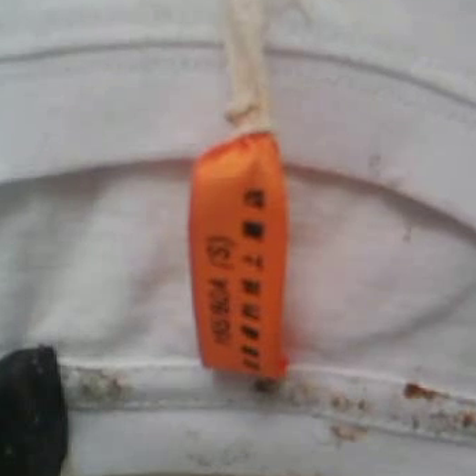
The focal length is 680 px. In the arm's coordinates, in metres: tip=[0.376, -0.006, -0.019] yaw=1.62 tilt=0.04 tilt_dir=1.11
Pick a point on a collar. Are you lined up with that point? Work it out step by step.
Collar: pixel (461, 134)
Where the gripper would land: (327, 368)
Gap right in the image: about 0.021 m
Gap up in the image: about 0.044 m
Image right, in the arm's axes = (cos(yaw), sin(yaw)) = (cos(1.62), sin(1.62)) = (-0.049, 0.999)
Image up, in the arm's axes = (-sin(yaw), cos(yaw)) = (-0.999, -0.049)
Move = gap right * image right + gap up * image up = 0.021 * (-0.049, 0.999) + 0.044 * (-0.999, -0.049) = (-0.045, 0.019) m
Target = tip + move = (0.376, -0.006) + (-0.045, 0.019) = (0.331, 0.013) m
Distance to move = sqrt((-0.045)^2 + 0.019^2) = 0.049 m
Lined up (within 0.02 m)? 0.049 >= 0.02, so no
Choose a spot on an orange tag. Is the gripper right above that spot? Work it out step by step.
Orange tag: pixel (244, 257)
Where the gripper would land: (327, 368)
Gap right in the image: about -0.015 m
Gap up in the image: about 0.027 m
Image right, in the arm's axes = (cos(yaw), sin(yaw)) = (cos(1.62), sin(1.62)) = (-0.049, 0.999)
Image up, in the arm's axes = (-sin(yaw), cos(yaw)) = (-0.999, -0.049)
Move = gap right * image right + gap up * image up = -0.015 * (-0.049, 0.999) + 0.027 * (-0.999, -0.049) = (-0.026, -0.016) m
Target = tip + move = (0.376, -0.006) + (-0.026, -0.016) = (0.350, -0.022) m
Distance to move = sqrt((-0.026)^2 + (-0.016)^2) = 0.031 m
Lined up (within 0.02 m)? 0.031 >= 0.02, so no
